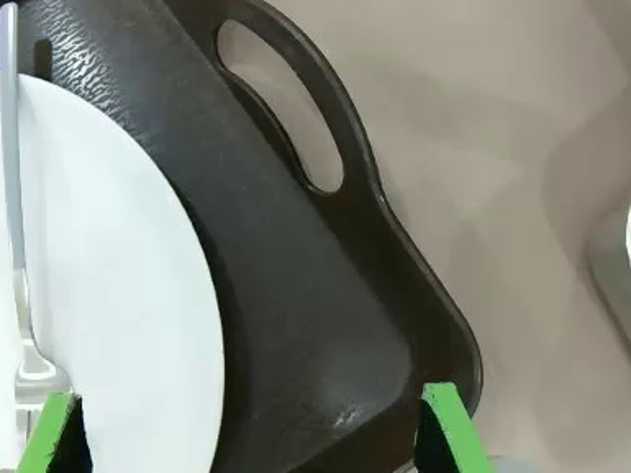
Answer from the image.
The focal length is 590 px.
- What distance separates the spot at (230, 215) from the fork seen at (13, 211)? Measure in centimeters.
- Around 8.8 centimeters.
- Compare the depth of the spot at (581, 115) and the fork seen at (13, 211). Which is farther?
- The spot at (581, 115).
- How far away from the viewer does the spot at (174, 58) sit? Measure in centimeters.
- Around 24.5 centimeters.
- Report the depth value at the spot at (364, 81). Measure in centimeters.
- Around 25.0 centimeters.
